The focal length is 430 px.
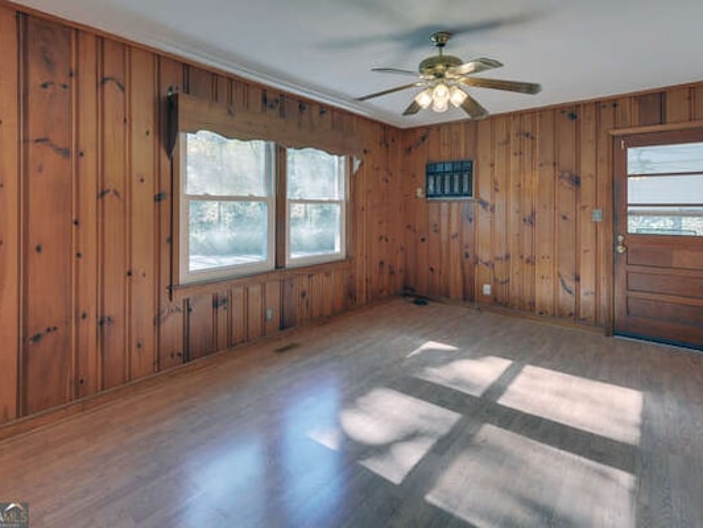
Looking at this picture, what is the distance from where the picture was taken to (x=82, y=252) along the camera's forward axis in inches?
116

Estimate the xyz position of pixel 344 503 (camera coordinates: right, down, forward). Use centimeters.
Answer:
(-3, 107, 191)

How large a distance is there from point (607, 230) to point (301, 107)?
11.4ft

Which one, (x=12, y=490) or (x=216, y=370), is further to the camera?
(x=216, y=370)

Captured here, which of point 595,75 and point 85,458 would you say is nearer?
point 85,458

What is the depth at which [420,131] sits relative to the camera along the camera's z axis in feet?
19.5

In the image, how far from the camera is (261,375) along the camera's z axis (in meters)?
3.44

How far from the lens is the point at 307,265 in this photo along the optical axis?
4.73 meters

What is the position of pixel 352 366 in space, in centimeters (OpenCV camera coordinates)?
(2, 86, 360)

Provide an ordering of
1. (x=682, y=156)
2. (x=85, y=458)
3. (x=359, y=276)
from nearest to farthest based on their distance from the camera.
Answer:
1. (x=85, y=458)
2. (x=682, y=156)
3. (x=359, y=276)

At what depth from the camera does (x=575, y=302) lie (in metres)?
4.68

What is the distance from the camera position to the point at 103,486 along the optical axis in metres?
2.09

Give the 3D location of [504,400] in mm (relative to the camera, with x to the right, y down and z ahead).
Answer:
(1066, 948, 2904)

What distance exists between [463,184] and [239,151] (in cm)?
294

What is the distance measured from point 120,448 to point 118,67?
2510mm

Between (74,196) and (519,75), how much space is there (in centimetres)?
360

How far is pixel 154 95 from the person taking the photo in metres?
3.31

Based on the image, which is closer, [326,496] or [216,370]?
[326,496]

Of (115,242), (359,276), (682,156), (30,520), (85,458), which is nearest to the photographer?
(30,520)

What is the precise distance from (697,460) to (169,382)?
3450 mm

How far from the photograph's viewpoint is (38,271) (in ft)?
9.06

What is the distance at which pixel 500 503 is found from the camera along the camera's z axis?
1882 millimetres

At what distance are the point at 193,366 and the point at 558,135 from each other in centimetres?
444
